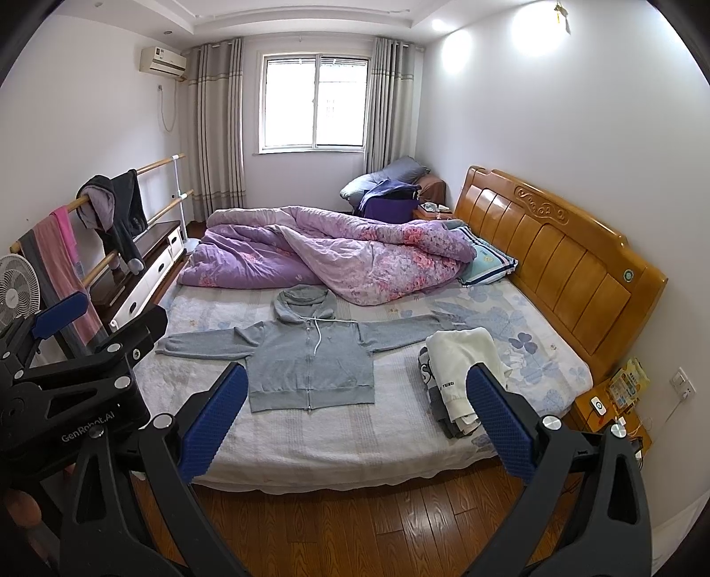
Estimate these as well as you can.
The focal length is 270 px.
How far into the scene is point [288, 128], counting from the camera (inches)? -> approximately 109.1 inches
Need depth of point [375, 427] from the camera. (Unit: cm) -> approximately 66.6 centimeters
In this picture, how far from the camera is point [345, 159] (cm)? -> approximately 304.7 centimeters
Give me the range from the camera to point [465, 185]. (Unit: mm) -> approximately 1893 millimeters
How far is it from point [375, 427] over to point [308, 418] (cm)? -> approximately 18.2 centimeters
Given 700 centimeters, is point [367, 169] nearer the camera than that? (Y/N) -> Y
